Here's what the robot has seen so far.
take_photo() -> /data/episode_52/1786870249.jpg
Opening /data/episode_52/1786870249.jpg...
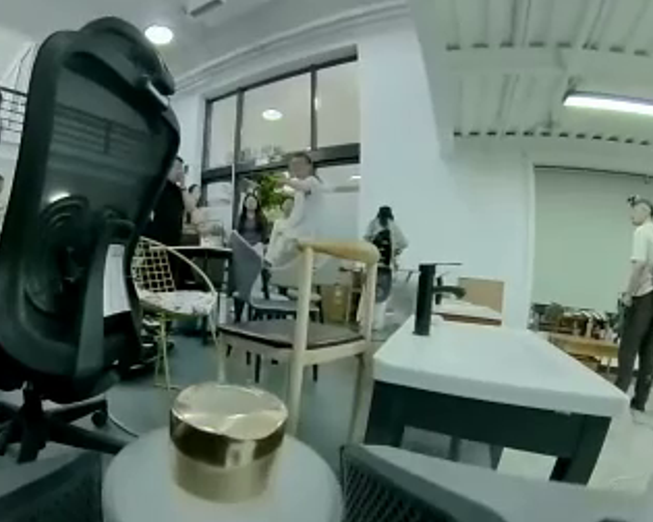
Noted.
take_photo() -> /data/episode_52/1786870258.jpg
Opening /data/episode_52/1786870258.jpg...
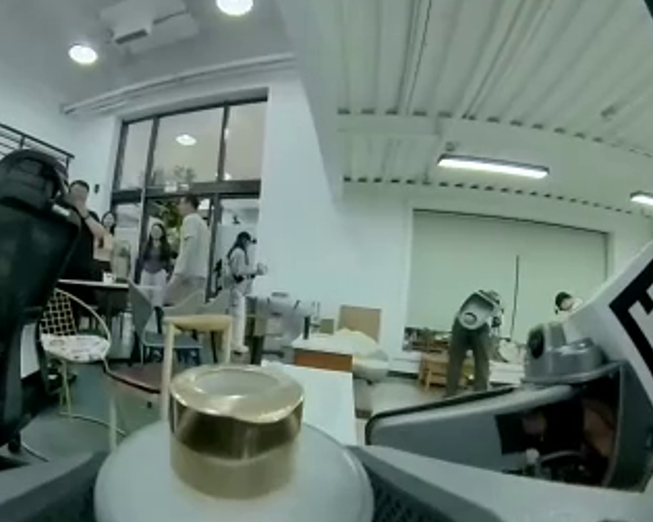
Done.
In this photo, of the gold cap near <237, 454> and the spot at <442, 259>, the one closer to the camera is the gold cap near <237, 454>.
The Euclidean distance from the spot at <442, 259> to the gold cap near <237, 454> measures 527.2 centimeters.
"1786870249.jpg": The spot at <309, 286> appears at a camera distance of 75.8 centimeters.
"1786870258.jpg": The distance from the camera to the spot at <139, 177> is 546.9 centimeters.
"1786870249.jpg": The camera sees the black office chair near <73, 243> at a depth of 49.3 centimeters.
